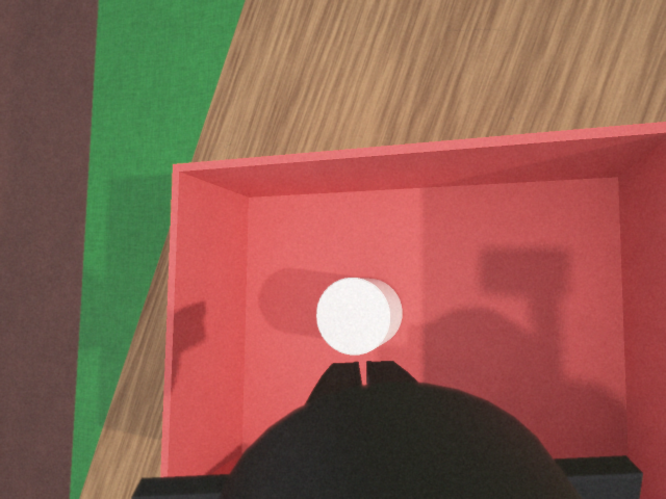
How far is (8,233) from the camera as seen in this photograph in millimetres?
1306

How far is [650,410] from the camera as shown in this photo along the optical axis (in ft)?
0.66

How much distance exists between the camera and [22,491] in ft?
3.99

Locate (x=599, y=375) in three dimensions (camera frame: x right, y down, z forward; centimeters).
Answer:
(14.4, 6.8, 24.1)

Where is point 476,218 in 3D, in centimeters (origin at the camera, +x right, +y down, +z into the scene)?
(8.6, -1.8, 26.7)

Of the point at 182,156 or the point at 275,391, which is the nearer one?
the point at 275,391

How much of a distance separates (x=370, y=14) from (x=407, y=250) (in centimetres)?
16.2

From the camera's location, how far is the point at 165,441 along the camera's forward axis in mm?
234

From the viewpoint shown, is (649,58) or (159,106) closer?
(649,58)

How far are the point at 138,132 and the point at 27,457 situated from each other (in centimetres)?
128.3

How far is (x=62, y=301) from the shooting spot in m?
1.22

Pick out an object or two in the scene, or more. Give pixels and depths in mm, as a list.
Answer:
- bin (469,269): 266 mm
- cylinder (358,315): 245 mm

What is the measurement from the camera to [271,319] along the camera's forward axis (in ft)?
1.00

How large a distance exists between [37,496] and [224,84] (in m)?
1.37

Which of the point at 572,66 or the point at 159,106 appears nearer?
the point at 572,66

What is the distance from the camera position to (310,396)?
4.92 inches

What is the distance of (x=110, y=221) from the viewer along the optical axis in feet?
1.18

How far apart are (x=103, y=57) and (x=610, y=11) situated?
372 mm
